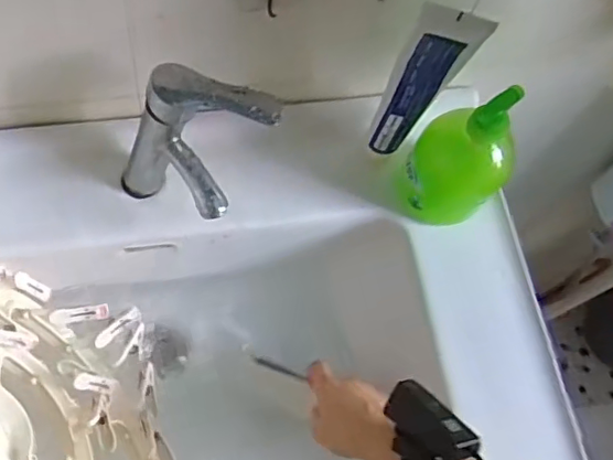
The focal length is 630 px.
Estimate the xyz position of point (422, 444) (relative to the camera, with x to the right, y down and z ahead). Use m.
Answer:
(0.085, 0.160, 0.482)

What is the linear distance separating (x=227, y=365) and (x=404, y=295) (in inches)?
7.85

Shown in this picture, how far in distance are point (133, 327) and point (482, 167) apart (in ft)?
1.22

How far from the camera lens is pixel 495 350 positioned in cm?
62.6

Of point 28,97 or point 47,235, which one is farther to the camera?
point 47,235

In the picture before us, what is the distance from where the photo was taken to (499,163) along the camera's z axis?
581mm

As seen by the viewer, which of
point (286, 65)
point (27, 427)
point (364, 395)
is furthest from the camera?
point (286, 65)

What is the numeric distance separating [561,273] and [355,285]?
1.986 feet

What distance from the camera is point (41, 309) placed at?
601mm

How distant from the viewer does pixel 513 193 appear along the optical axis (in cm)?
111.2

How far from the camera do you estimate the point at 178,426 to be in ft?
2.14

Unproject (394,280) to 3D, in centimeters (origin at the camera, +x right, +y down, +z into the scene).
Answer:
(8.2, 5.0, 63.1)

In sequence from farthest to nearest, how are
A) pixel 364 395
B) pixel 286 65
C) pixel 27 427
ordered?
pixel 286 65 → pixel 364 395 → pixel 27 427

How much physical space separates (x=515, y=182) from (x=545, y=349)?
53.8 cm

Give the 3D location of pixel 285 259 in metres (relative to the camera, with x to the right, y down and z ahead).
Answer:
(-0.024, 0.031, 0.659)

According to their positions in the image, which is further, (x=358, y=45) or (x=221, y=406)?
(x=221, y=406)

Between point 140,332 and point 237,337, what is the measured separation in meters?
0.11

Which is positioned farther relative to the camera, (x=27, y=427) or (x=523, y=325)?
(x=523, y=325)

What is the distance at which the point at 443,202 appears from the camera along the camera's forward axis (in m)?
0.61

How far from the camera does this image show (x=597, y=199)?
0.92m

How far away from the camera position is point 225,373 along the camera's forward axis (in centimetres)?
66.7

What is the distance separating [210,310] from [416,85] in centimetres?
32.2

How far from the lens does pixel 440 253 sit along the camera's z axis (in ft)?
2.15
